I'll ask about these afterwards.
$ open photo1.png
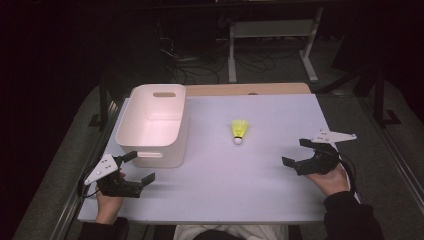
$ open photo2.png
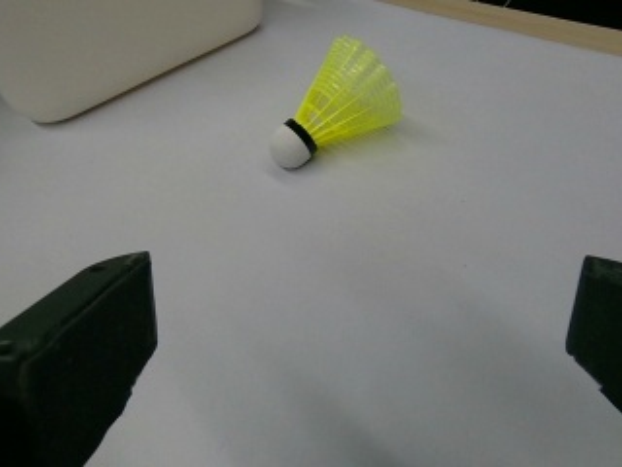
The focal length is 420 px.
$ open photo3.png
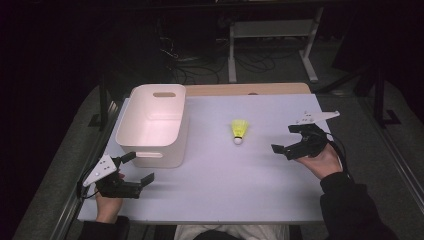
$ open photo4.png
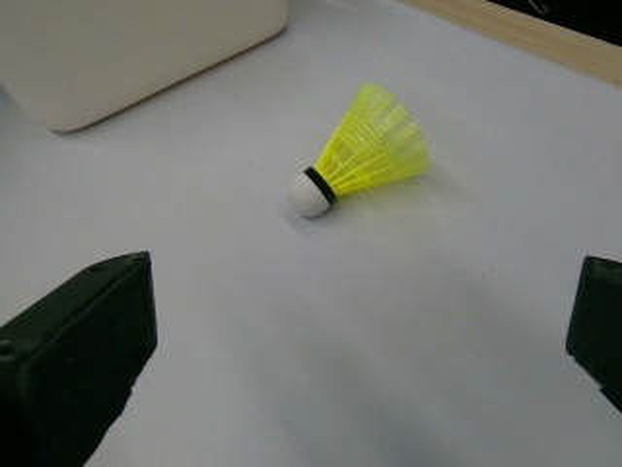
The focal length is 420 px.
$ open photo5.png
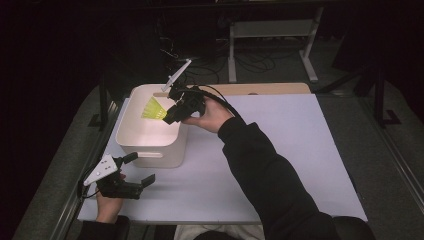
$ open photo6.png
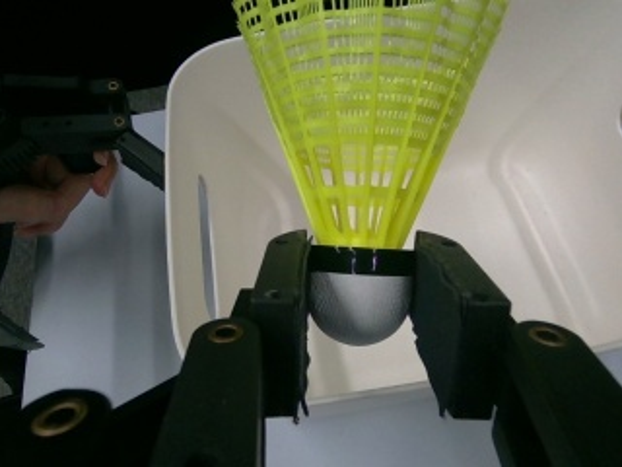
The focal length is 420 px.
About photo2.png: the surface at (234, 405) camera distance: 172 millimetres
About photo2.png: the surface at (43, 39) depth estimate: 301 millimetres
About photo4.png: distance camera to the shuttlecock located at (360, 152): 238 millimetres
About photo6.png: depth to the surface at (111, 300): 314 millimetres
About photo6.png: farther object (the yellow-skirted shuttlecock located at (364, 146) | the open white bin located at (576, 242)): the open white bin
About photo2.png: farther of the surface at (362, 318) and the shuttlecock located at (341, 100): the shuttlecock located at (341, 100)
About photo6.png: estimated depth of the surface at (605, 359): 276 millimetres
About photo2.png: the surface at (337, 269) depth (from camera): 211 millimetres
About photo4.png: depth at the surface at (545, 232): 235 millimetres
